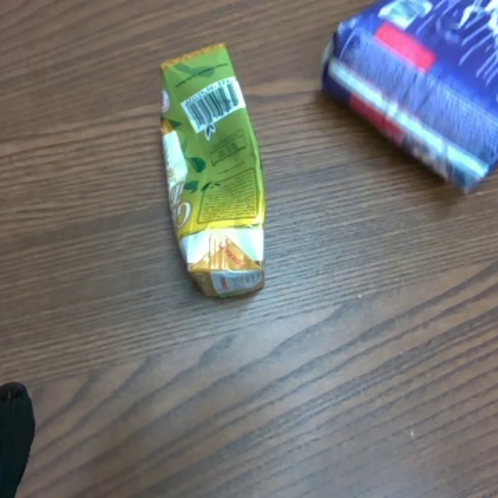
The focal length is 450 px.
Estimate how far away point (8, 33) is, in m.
0.32
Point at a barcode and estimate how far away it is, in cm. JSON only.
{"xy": [217, 101], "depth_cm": 24.0}
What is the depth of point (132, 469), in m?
0.24
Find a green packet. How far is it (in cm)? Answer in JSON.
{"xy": [210, 147], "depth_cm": 23.9}
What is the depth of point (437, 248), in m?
0.29
